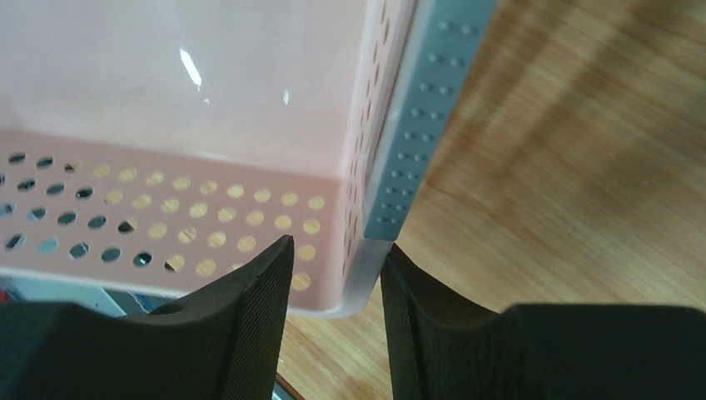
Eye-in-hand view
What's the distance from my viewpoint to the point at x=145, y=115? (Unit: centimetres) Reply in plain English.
Somewhere near 19.7 cm.
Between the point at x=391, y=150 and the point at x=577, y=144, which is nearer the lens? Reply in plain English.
The closer one is the point at x=391, y=150.
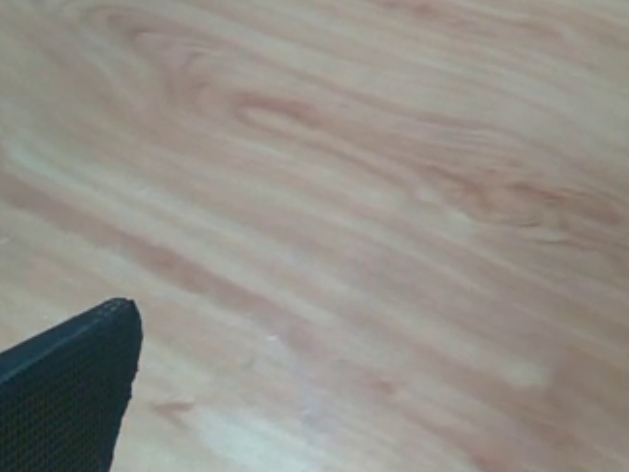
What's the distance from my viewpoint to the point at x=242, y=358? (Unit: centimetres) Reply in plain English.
Somewhere near 42.4 cm.
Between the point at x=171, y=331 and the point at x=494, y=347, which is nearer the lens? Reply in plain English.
The closer one is the point at x=494, y=347.
